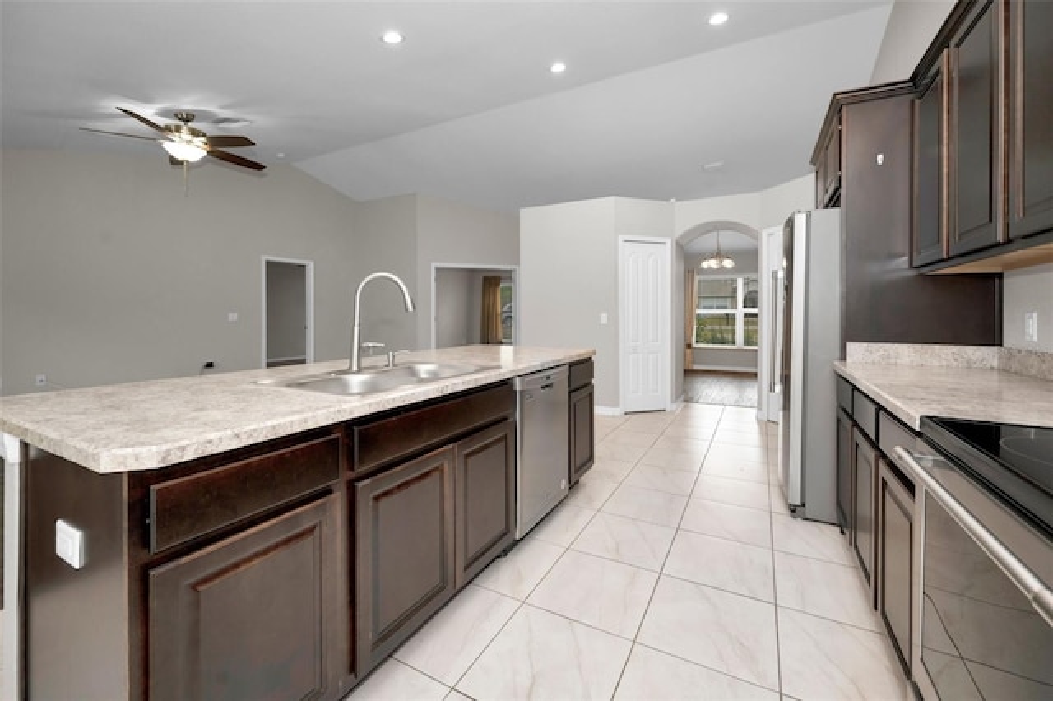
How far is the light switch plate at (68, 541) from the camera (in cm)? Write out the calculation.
Edges: (70, 523), (70, 567)
Physical size ≈ 9.3 cm
Apparent size = 567 − 523 = 44 px
Focal length ≈ 450 px
Depth = focal length × physical size / apparent size = 450 × 9.3 / 44 = 95.1 cm
